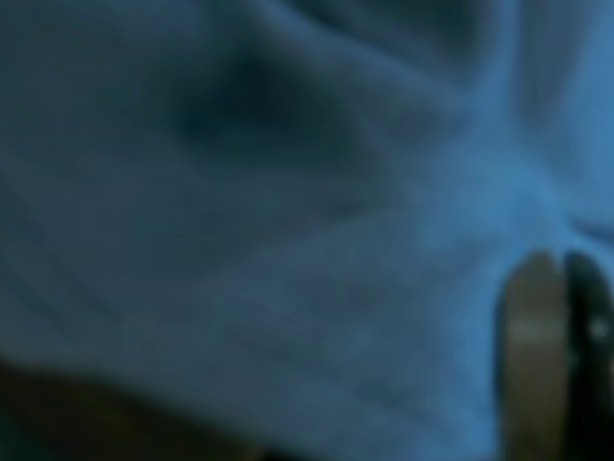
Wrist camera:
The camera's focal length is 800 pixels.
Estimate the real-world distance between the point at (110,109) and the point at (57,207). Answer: roughly 2.0 centimetres
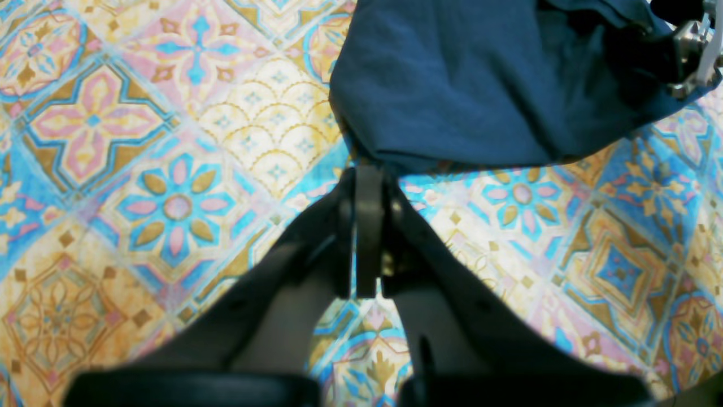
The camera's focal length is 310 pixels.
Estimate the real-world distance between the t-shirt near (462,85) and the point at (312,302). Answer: roughly 21.7 centimetres
